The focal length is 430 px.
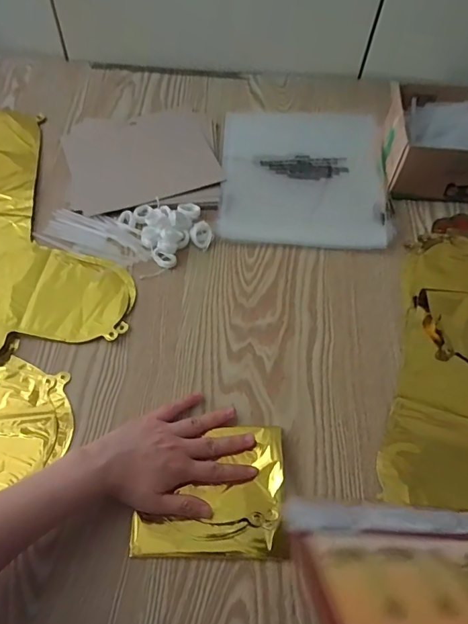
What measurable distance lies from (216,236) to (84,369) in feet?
0.78

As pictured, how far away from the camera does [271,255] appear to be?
0.56 m

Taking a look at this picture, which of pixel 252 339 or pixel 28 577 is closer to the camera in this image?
pixel 28 577

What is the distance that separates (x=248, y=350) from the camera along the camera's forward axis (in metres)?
0.48

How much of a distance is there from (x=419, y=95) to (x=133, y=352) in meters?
0.51

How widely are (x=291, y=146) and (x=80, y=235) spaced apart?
1.037 feet

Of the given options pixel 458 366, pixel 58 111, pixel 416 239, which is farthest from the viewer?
pixel 58 111

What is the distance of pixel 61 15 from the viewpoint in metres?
0.74

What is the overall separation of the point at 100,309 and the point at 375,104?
528 mm

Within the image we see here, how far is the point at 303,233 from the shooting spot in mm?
592

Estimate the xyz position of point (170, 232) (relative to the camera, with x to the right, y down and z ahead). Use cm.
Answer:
(-8.1, -9.0, 54.9)

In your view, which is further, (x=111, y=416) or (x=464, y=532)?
(x=111, y=416)

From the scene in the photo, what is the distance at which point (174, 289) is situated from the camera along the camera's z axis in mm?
526

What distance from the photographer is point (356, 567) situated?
0.26 metres

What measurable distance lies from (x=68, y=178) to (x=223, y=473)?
46.5 centimetres

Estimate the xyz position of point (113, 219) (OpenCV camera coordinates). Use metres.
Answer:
(-0.158, -0.110, 0.576)

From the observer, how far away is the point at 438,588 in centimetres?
25.8

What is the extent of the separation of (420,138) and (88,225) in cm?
44.3

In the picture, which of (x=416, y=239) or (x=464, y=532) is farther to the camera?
(x=416, y=239)

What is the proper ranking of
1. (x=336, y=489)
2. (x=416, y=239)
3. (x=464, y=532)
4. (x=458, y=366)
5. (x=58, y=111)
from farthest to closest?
(x=58, y=111) → (x=416, y=239) → (x=458, y=366) → (x=336, y=489) → (x=464, y=532)

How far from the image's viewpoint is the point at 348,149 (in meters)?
0.67

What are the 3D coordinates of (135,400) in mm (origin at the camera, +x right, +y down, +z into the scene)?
(-105, 96, 438)

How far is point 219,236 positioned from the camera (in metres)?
0.57
